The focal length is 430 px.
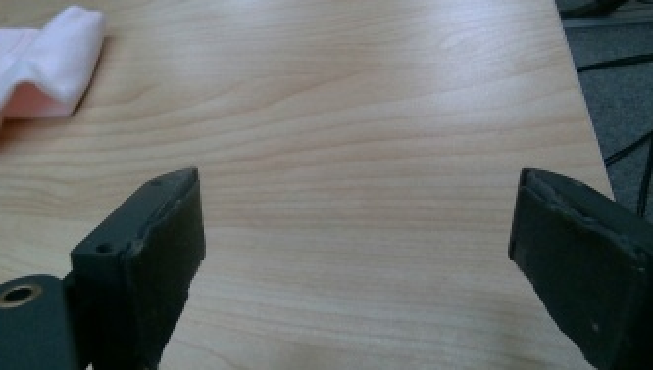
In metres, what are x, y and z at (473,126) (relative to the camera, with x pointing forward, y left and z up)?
(0.162, -0.056, 0.023)

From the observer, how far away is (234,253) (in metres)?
0.148

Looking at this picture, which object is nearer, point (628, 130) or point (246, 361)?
point (246, 361)

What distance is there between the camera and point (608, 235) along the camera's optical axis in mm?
66

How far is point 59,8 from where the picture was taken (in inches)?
12.67

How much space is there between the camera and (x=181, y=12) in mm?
273

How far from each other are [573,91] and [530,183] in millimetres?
100

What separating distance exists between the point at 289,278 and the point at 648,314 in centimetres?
9.6

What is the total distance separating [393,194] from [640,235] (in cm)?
8.8

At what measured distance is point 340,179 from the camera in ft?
0.521

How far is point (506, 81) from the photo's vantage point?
0.570 feet

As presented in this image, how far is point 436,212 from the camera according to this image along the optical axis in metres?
0.142

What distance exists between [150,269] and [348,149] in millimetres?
108

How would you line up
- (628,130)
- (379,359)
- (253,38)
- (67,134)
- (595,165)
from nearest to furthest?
(379,359) < (595,165) < (67,134) < (253,38) < (628,130)

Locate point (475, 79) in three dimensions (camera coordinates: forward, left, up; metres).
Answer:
(0.178, -0.063, 0.045)

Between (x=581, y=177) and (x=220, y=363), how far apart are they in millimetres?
127

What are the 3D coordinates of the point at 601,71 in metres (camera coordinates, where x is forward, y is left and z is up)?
(1.152, -0.750, 0.311)

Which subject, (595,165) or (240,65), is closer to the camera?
(595,165)

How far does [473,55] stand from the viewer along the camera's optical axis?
18.8 centimetres

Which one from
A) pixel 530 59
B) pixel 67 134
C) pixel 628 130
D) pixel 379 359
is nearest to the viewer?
pixel 379 359

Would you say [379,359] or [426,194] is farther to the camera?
[426,194]

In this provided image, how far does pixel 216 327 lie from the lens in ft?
0.433

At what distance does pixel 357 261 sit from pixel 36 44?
0.738 feet
